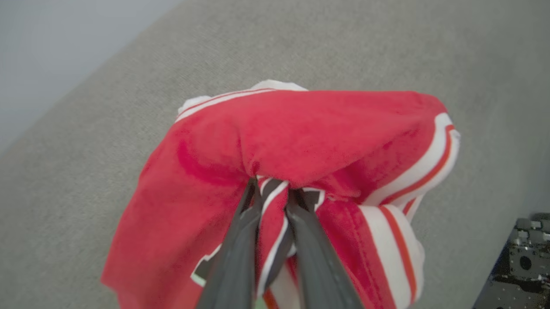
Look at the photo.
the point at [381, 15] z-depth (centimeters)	26
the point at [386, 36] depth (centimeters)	25
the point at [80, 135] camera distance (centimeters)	23
